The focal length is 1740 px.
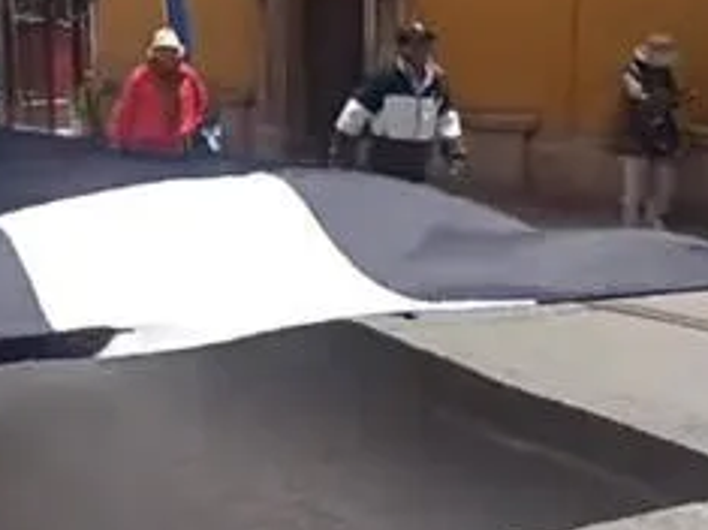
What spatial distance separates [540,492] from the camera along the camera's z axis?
21.8 ft

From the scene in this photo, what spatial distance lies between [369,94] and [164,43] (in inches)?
49.8

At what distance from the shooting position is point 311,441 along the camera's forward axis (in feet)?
24.6

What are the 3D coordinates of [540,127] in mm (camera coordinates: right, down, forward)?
(1718, -1267, 16220)

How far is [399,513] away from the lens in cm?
639

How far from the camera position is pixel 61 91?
28.4 m

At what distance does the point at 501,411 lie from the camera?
26.1 feet

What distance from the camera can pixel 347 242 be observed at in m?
6.40

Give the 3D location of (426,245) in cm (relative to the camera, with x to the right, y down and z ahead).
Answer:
(27, -7, 649)

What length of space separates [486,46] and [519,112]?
0.84 meters

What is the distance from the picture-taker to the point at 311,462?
7.14 meters

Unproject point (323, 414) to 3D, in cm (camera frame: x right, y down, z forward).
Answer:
(-14, 68, 799)

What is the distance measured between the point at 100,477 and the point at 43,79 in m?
21.9

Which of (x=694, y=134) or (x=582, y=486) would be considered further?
(x=694, y=134)

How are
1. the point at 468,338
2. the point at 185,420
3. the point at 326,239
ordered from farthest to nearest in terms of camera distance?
the point at 468,338 → the point at 185,420 → the point at 326,239

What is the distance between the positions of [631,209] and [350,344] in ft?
17.8

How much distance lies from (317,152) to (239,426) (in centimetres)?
1187

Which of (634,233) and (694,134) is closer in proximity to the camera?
(634,233)

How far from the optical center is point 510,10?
16.5 m

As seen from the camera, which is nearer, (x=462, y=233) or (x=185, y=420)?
(x=462, y=233)

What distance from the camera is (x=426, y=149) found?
10.5 meters

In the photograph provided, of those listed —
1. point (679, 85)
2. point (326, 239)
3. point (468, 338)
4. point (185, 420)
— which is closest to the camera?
point (326, 239)

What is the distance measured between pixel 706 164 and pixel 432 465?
7876 millimetres
